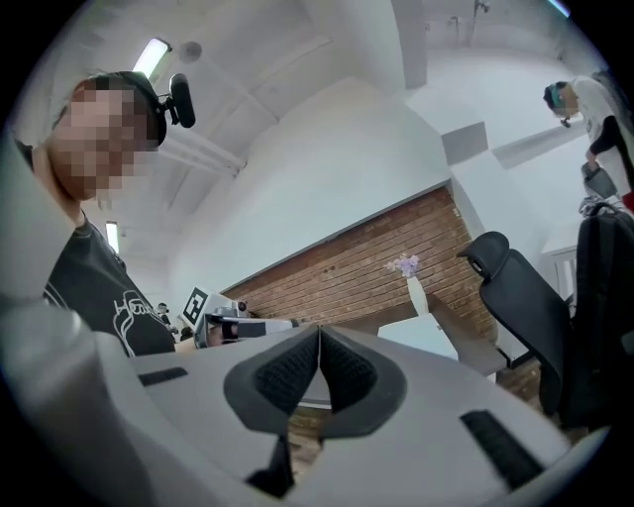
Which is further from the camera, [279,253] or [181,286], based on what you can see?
[181,286]

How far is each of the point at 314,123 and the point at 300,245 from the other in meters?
1.285

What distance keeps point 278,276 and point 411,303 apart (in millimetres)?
1217

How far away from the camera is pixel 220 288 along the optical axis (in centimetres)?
178.0

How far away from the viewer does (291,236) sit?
128.8cm

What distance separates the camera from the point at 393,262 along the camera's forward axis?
74.4 centimetres

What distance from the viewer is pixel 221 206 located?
6.146 feet

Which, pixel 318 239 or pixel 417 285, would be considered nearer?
pixel 417 285

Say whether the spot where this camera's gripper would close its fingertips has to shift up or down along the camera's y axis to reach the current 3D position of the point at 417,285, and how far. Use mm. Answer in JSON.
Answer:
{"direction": "down", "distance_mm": 117}

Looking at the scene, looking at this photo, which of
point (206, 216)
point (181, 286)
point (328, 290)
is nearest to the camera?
point (328, 290)

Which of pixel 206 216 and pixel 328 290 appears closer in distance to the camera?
pixel 328 290

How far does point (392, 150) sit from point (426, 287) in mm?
1054

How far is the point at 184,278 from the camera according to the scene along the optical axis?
2.478 meters

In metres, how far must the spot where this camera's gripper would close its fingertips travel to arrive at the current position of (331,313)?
1.230

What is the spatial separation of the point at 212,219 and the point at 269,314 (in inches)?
65.47

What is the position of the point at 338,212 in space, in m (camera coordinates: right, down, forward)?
(0.149, -0.306, 1.112)

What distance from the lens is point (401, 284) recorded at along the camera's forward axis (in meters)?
1.004

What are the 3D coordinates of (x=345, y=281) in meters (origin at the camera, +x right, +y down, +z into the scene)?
(0.217, 0.240, 1.201)

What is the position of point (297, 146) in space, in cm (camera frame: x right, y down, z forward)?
(-21.5, -108.9, 133.2)

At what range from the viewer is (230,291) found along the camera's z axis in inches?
74.25

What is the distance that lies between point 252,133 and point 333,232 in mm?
1808

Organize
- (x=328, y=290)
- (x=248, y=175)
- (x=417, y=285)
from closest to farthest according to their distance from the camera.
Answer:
(x=417, y=285) → (x=328, y=290) → (x=248, y=175)

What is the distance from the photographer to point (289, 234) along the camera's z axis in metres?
1.298

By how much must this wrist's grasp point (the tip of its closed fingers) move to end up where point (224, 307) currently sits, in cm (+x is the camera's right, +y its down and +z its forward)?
(-14.6, 3.6, 10.5)

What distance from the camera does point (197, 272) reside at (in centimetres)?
214.6

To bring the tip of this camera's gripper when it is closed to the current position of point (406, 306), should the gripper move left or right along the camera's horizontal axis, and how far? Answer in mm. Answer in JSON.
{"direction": "right", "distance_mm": 606}

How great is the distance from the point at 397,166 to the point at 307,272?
1.141 m
